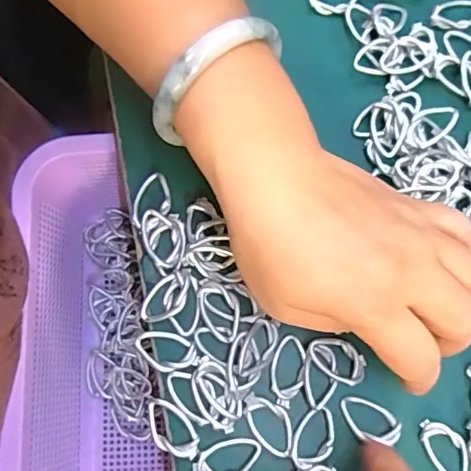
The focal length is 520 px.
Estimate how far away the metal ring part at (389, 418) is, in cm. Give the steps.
Opposite edges: (340, 406), (401, 432)
Real size ≈ 3.3 cm
Size in the image = √((401 − 340)² + (432 − 406)²) = 66 px
Distance from the camera = focal length × real size / size in the image = 520 × 3.3 / 66 = 26.0 cm
